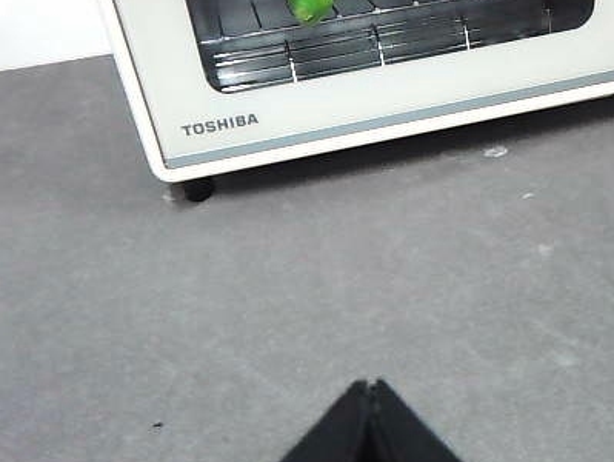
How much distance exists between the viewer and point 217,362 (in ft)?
1.021

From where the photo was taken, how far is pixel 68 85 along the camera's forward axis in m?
0.660

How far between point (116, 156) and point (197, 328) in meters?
0.223

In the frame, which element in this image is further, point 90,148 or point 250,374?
point 90,148

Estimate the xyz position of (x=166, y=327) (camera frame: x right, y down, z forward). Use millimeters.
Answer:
(-66, 46, 338)

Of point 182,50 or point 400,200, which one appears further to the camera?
point 400,200

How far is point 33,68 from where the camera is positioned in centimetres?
72.2

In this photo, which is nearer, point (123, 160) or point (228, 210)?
point (228, 210)

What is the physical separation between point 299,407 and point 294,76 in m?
0.192

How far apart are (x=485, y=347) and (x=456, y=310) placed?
27 millimetres

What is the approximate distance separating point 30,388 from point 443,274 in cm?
19.5

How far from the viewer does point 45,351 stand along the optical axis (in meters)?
0.337

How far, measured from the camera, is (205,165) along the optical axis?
405 mm

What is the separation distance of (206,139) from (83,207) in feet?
0.355

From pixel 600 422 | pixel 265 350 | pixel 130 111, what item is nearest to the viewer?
pixel 600 422

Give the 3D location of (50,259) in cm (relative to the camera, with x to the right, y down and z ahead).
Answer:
(-14.4, 1.6, 40.9)

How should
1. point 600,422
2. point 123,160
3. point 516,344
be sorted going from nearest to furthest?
point 600,422 < point 516,344 < point 123,160

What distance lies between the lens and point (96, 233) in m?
0.425

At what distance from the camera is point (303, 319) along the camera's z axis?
326 millimetres

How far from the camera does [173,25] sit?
36.7cm

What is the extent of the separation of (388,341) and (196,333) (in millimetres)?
91

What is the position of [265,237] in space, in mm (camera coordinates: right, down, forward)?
(-23, 4, 392)

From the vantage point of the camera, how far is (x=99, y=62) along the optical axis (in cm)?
70.8
